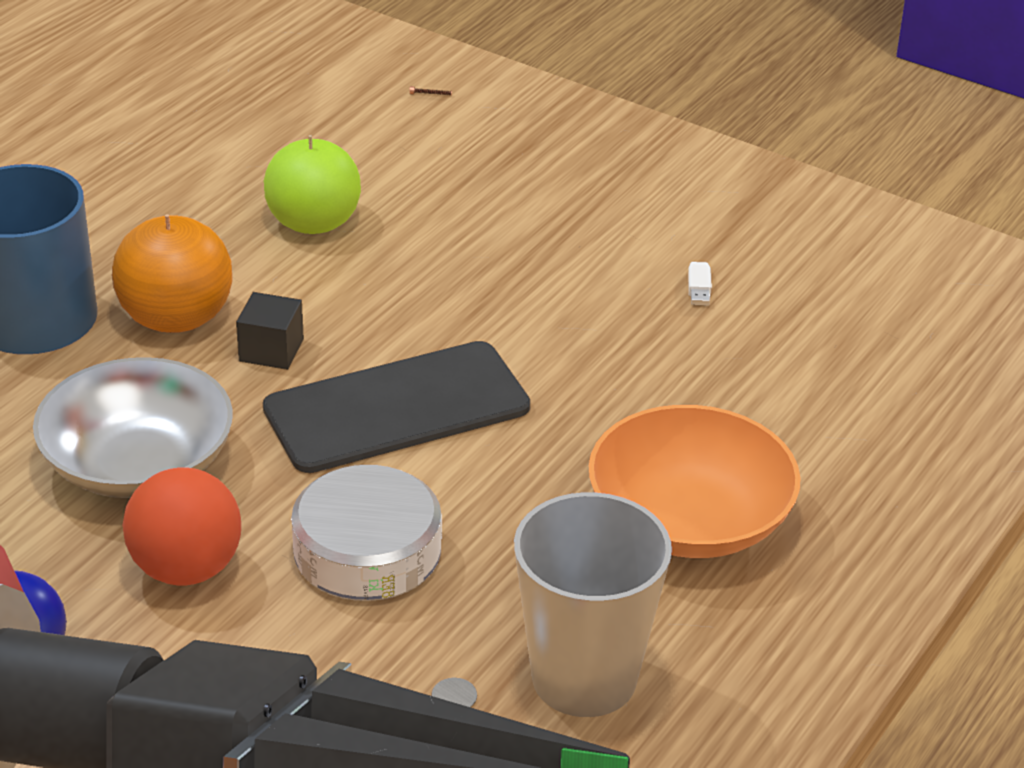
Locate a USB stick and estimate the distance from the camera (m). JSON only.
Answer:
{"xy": [699, 283], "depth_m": 1.460}

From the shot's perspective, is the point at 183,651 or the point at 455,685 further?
the point at 455,685

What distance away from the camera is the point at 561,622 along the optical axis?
1114 mm

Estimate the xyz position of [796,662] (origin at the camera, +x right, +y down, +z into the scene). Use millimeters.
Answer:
(157, 154, 1203)

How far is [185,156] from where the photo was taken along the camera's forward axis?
62.32 inches

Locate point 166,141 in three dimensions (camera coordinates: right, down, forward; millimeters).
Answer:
(-253, -178, 1598)

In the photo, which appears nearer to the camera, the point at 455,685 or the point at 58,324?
the point at 455,685

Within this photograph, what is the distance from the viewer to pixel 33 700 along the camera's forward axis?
2.691 feet

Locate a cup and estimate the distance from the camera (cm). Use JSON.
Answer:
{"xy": [582, 630], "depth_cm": 111.4}

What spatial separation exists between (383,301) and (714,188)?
0.27 m

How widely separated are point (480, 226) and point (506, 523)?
1.003 feet

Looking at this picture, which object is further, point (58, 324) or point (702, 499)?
point (58, 324)

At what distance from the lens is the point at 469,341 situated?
1420mm

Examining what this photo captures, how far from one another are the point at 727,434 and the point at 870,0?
85.51 inches

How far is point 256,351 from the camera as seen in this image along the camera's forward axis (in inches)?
54.68

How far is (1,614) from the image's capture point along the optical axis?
856 mm

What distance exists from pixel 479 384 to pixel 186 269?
0.651ft

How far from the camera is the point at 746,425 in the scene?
1.31 m

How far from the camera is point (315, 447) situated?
4.337ft
